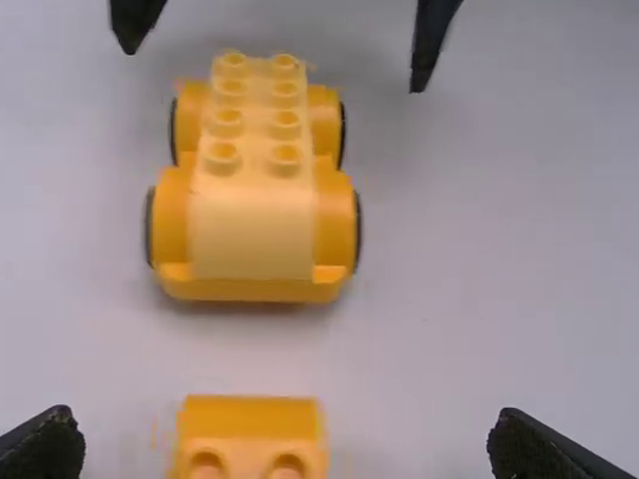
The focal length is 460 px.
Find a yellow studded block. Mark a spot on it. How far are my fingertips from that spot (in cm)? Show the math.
Where the fingertips would meet: at (282, 433), depth ≈ 9.5 cm
Yellow studded block: at (250, 455), depth ≈ 9.4 cm
Forward = object depth - fingertip depth = 9.4 - 9.5 = -0.1 cm
Right of the fingertips ≈ -0.7 cm
Down from the fingertips ≈ 0.4 cm
Distance = √(forward² + right² + down²) = √((-0.1)² + (-0.7)² + 0.4²) = 0.8 cm
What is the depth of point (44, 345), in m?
0.131
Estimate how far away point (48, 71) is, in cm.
22.1
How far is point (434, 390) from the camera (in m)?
0.129
